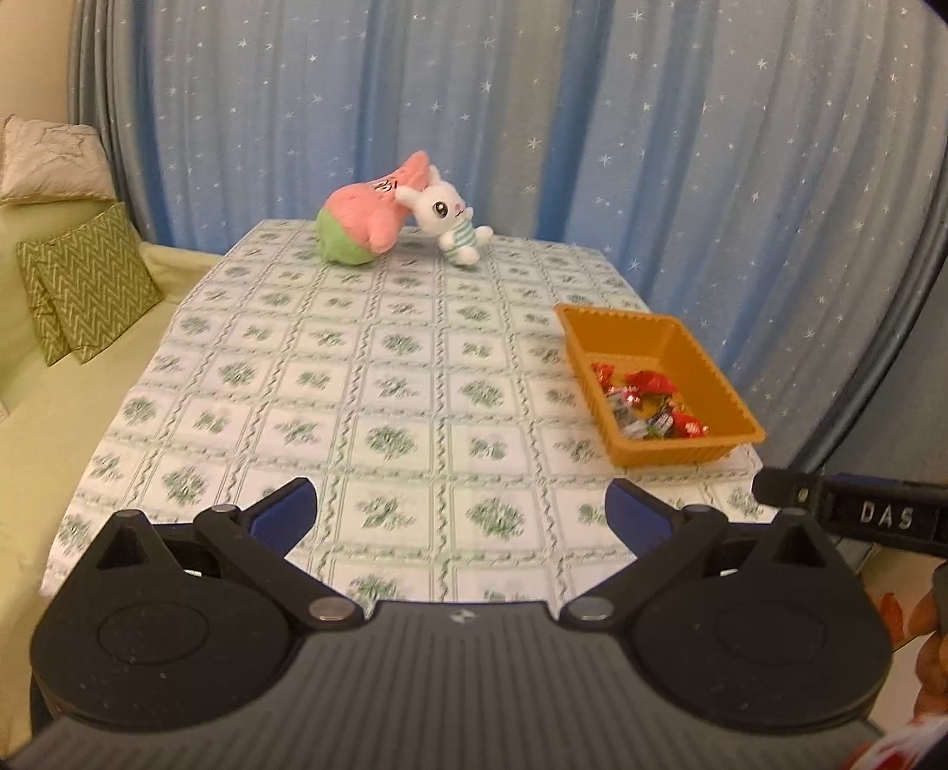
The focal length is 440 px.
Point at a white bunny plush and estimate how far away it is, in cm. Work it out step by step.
Location: (439, 209)
Edges: (421, 190), (480, 255)
Apparent span = sqrt((480 - 421)^2 + (255 - 190)^2) = 88 px
Physical span: about 15.4 cm
Depth = focal length * physical span / apparent span = 440 * 15.4 / 88 = 77.0 cm
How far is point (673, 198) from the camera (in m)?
0.926
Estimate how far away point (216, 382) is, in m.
0.470
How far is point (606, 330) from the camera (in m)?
0.609
